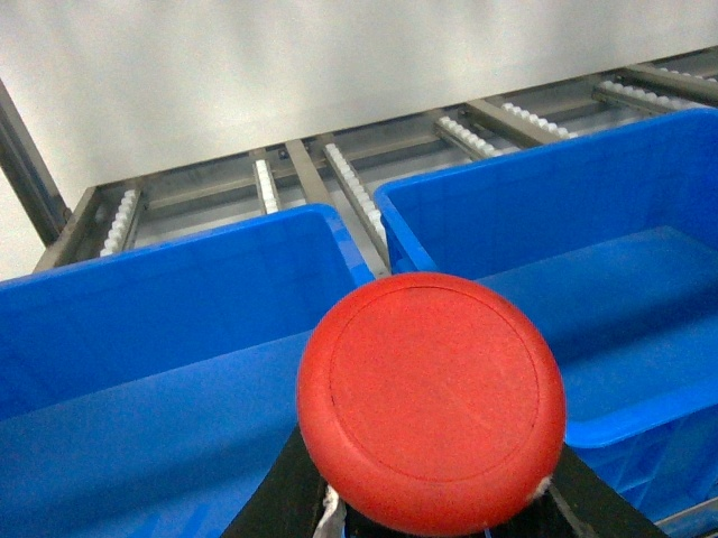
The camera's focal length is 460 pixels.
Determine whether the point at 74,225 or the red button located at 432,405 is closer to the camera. red button located at 432,405
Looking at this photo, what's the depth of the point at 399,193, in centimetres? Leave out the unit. 47
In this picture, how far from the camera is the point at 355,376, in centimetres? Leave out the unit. 6
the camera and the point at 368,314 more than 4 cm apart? Yes
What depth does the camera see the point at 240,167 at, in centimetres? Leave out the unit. 104
